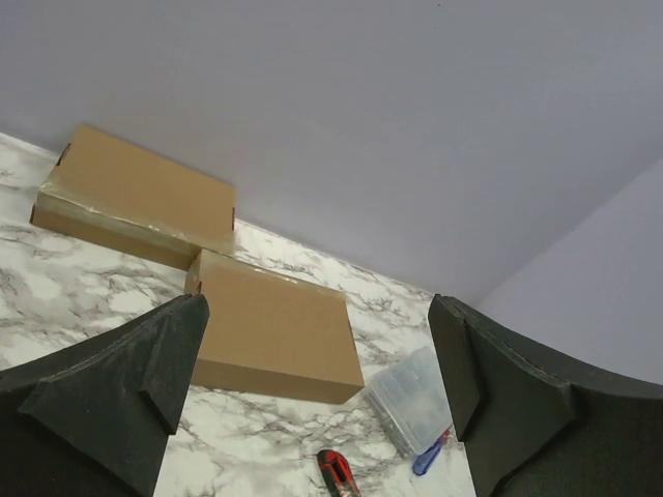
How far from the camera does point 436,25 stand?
0.61 meters

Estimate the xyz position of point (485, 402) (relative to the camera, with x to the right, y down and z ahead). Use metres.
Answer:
(0.037, 0.037, 0.100)

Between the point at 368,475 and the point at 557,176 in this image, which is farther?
the point at 557,176

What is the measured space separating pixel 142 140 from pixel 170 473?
505 mm

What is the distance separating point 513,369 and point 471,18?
2.212ft

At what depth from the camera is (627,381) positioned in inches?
2.83

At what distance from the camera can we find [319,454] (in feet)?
1.79

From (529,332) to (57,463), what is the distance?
1.07 m

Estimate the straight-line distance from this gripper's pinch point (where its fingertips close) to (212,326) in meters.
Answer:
0.40

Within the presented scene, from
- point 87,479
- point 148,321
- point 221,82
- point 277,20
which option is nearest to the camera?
point 87,479

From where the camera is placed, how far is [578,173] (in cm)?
86.4

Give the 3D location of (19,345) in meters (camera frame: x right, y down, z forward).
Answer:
(-0.340, 0.099, 0.432)

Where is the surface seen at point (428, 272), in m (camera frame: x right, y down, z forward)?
(0.235, 0.048, 1.022)

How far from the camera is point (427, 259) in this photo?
0.98 meters

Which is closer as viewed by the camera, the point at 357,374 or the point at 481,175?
the point at 357,374

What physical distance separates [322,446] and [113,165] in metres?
0.51

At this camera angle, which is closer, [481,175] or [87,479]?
[87,479]

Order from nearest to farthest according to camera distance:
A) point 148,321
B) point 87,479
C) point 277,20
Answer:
point 87,479, point 148,321, point 277,20

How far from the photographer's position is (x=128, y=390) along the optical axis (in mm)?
96

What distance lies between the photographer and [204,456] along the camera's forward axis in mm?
468

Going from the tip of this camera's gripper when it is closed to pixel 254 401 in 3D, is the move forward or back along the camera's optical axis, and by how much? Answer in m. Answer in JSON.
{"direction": "forward", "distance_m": 0.404}

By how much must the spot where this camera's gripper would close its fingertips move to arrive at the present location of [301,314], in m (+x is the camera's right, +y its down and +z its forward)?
(-0.044, 0.075, 0.478)

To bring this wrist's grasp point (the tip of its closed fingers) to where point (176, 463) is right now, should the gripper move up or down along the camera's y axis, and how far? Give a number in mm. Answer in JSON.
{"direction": "down", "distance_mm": 213}

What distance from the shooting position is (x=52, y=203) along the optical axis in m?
0.51

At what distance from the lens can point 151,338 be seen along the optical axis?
10.7cm

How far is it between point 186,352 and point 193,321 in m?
0.01

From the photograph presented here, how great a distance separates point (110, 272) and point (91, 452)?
0.54 meters
